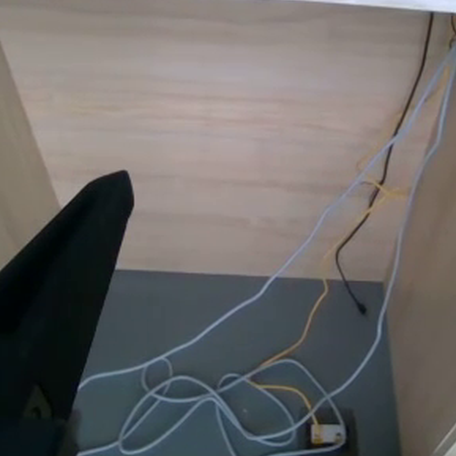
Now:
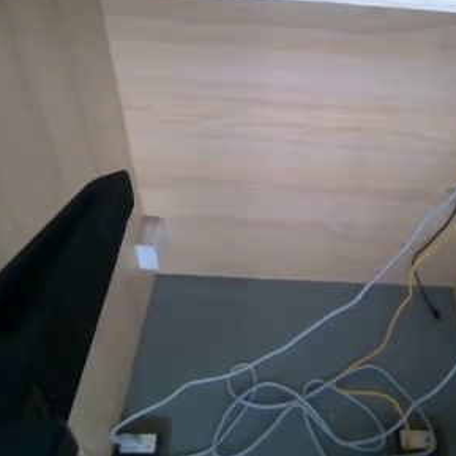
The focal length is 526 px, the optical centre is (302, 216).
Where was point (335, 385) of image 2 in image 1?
[250, 380]
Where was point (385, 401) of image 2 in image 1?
[295, 395]
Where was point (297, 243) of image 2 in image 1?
[217, 237]
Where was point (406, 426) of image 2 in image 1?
[314, 421]
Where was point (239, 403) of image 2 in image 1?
[150, 396]
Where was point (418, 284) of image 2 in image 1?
[342, 279]
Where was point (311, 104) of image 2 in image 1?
[208, 96]
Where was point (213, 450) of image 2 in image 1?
[119, 444]
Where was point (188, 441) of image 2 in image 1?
[95, 434]
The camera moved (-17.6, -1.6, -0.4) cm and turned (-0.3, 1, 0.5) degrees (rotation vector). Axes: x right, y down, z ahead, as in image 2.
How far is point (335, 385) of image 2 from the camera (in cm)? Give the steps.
In image 1: (250, 380)
Lens distortion: small
Without the rotation = (250, 380) rotated by (0.3, -1, -0.5) degrees = (242, 378)
Parallax in x = 242 - 335 = -93 px
Pixels from centre = 242 - 302 = -60 px
Depth = (focal length * move right - pixels from centre * move ahead) / parallax = (526 * (-17.6) - (-60) * (-0.4)) / (-93) = (-9257.6 - 24) / (-93) = -9281.6 / (-93) = 99.8 cm
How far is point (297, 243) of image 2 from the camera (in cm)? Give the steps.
In image 1: (217, 237)
Lens distortion: small
Without the rotation = (217, 237) rotated by (0.3, -1, -0.5) degrees = (208, 235)
Parallax in x = 208 - 297 = -89 px
Pixels from centre = 208 - 302 = -94 px
Depth = (focal length * move right - pixels from centre * move ahead) / parallax = (526 * (-17.6) - (-94) * (-0.4)) / (-89) = (-9257.6 - 37.6) / (-89) = -9295.2 / (-89) = 104.4 cm
